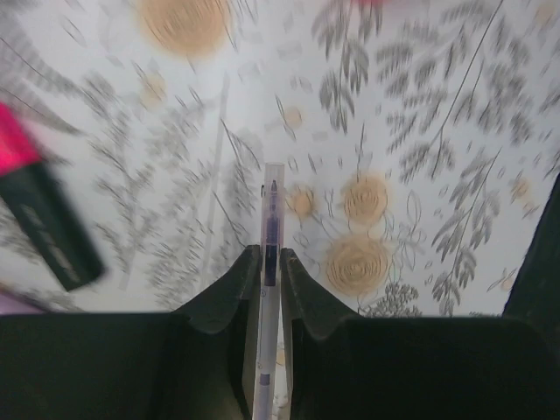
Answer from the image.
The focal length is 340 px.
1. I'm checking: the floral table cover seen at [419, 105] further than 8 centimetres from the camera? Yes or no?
yes
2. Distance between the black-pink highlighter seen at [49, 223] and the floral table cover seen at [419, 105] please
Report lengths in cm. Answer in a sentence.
The straight-line distance between the black-pink highlighter seen at [49, 223] and the floral table cover seen at [419, 105] is 21.2 centimetres.
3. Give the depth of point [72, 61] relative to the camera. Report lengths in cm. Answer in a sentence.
The estimated depth of point [72, 61] from the camera is 17.5 centimetres.
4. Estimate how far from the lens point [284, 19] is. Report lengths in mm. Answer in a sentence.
Point [284, 19] lies at roughly 178 millimetres from the camera.
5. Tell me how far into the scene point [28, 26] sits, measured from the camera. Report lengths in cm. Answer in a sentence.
From the lens, point [28, 26] is about 17.0 centimetres away.
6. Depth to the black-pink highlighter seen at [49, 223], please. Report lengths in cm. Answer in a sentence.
The black-pink highlighter seen at [49, 223] sits 17.9 centimetres from the camera.
